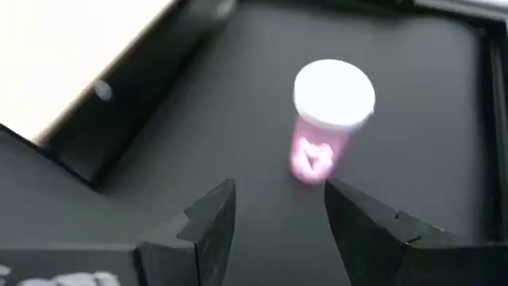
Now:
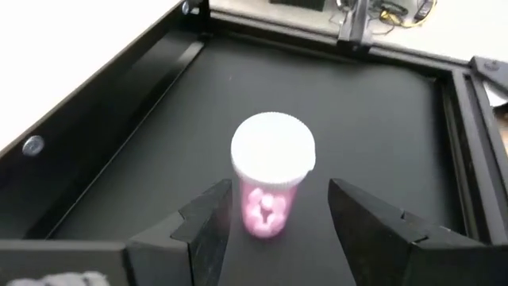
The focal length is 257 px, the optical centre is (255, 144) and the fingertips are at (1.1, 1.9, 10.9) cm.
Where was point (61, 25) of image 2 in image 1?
out of view
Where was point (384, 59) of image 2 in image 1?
[431, 10]
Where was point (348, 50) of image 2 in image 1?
[392, 2]
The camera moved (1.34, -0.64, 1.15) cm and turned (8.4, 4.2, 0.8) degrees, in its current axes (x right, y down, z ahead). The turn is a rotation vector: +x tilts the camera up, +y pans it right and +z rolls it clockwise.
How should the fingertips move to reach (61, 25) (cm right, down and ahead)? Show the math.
Match in image 1: out of view, so can't triangulate
Depth ≈ 16.0 cm
Right of the camera ≈ -12.2 cm
Down from the camera ≈ -7.5 cm
Offset = (right, down, depth) − fingertips = (-12.2, -7.5, 16.0) − (1.1, 1.9, 10.9) = (-13.3, -9.4, 5.1) cm
Between the fingers? no
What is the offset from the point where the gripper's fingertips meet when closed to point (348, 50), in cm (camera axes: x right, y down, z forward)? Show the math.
Match in image 1: (392, 2)
Lens distortion: small, but the shift is too small to rely on once the turn is undone
Depth ≈ 19.9 cm
Right of the camera = (x − centre x) × depth ÷ focal length = (348 − 255) × 19.9 ÷ 257 = 7.2 cm
Down from the camera = (y − centre y) × depth ÷ focal length = (50 − 144) × 19.9 ÷ 257 = -7.3 cm
Offset = (right, down, depth) − fingertips = (7.2, -7.3, 19.9) − (1.1, 1.9, 10.9) = (6.1, -9.2, 9.0) cm
Between the fingers? no
